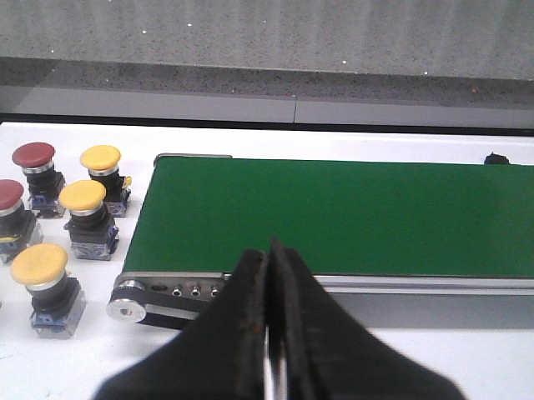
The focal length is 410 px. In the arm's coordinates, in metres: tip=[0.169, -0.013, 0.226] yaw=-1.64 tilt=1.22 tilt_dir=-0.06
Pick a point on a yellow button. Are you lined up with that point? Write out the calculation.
Yellow button: pixel (39, 264)
Where the gripper would land, going straight down: below the image
Gap right in the image ≈ -0.166 m
Gap up in the image ≈ 0.128 m
Image right, in the arm's axes = (cos(yaw), sin(yaw)) = (cos(-1.64), sin(-1.64)) = (-0.069, -0.998)
Image up, in the arm's axes = (-sin(yaw), cos(yaw)) = (0.998, -0.069)
Move = gap right × image right + gap up × image up = -0.166 × (-0.069, -0.998) + 0.128 × (0.998, -0.069) = (0.139, 0.157) m
Target = tip + move = (0.169, -0.013) + (0.139, 0.157) = (0.308, 0.144) m
Distance to move = √(0.139² + 0.157²) = 0.210 m
Lined up (within 0.02 m)? 0.210 ≥ 0.02, so no
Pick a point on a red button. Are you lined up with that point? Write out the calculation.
Red button: pixel (32, 154)
Where the gripper would land, going straight down: below the image
Gap right in the image ≈ -0.228 m
Gap up in the image ≈ 0.260 m
Image right, in the arm's axes = (cos(yaw), sin(yaw)) = (cos(-1.64), sin(-1.64)) = (-0.069, -0.998)
Image up, in the arm's axes = (-sin(yaw), cos(yaw)) = (0.998, -0.069)
Move = gap right × image right + gap up × image up = -0.228 × (-0.069, -0.998) + 0.260 × (0.998, -0.069) = (0.275, 0.210) m
Target = tip + move = (0.169, -0.013) + (0.275, 0.210) = (0.444, 0.197) m
Distance to move = √(0.275² + 0.210²) = 0.346 m
Lined up (within 0.02 m)? 0.346 ≥ 0.02, so no
